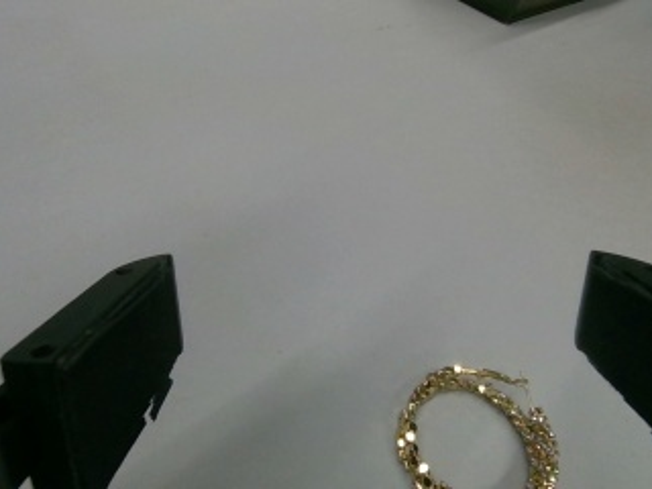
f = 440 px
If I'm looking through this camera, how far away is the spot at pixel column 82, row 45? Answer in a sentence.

The z-distance from the camera to the spot at pixel column 82, row 45 is 0.262 meters.

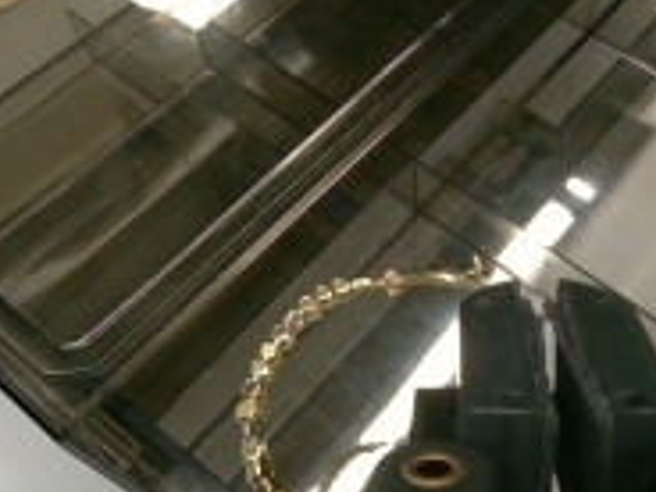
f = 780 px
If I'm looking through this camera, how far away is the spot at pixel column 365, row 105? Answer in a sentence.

The z-distance from the camera to the spot at pixel column 365, row 105 is 0.152 meters.

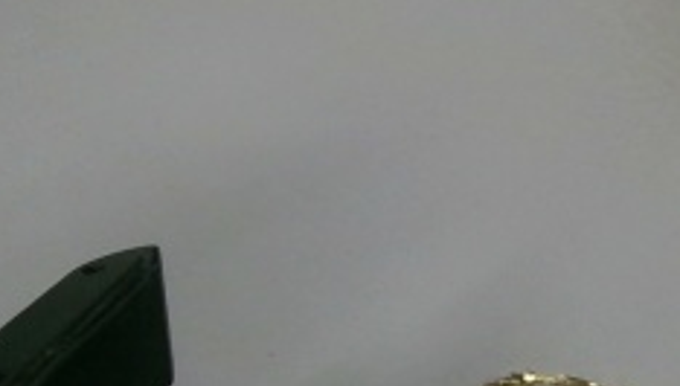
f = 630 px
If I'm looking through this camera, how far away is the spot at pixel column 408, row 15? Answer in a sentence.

The z-distance from the camera to the spot at pixel column 408, row 15 is 0.229 meters.

